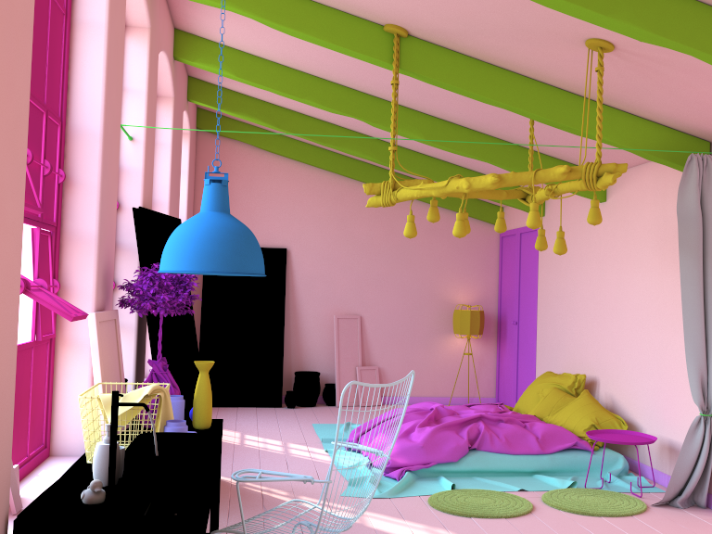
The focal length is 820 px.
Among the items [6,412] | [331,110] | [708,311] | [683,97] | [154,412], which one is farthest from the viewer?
[331,110]

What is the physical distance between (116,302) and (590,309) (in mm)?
5099

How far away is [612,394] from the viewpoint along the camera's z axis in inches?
326

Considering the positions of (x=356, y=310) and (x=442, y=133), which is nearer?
(x=442, y=133)

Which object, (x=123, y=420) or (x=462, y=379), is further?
(x=462, y=379)

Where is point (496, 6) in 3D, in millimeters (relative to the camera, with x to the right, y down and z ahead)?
(914, -1692, 5299)

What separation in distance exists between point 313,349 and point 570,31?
24.0 feet

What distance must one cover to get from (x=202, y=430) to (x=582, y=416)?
4.38 meters

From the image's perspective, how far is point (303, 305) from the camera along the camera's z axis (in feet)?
38.8

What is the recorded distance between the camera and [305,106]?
9.57m

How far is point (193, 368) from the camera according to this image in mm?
6916

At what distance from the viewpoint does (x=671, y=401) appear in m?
7.10

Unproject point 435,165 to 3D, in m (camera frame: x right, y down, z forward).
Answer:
(0.99, -1.26, 10.19)

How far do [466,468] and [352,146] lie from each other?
4.39 meters

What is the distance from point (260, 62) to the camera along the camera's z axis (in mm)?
8123

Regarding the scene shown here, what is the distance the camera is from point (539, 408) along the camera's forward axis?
8.45 m

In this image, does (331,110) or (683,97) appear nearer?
(683,97)

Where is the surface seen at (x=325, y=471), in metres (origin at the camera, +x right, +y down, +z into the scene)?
(-0.27, 1.84, 7.44)

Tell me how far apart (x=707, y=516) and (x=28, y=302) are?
16.6 ft

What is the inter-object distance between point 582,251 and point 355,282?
3.79 m

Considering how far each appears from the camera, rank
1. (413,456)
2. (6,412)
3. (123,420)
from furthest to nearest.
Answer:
(413,456)
(123,420)
(6,412)

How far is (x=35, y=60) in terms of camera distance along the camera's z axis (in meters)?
3.90

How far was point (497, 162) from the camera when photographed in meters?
8.41
